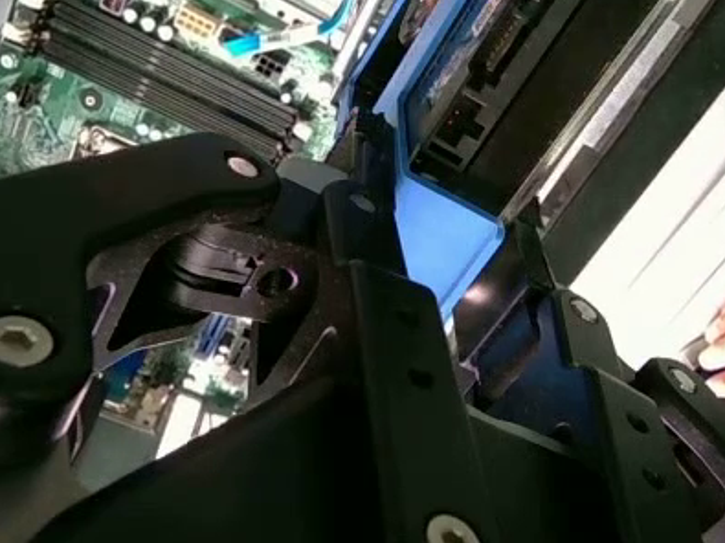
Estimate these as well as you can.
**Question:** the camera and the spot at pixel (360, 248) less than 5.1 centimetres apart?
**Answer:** no

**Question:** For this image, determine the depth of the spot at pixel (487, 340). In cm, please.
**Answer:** 13.4 centimetres from the camera.

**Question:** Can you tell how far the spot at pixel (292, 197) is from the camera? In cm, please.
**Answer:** It's about 11.7 centimetres away.

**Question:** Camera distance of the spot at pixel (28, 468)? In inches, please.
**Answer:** Approximately 2.7 inches.

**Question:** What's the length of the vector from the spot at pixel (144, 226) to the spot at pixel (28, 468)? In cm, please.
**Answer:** Roughly 3.1 centimetres.

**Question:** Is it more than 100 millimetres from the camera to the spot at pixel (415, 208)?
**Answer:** yes

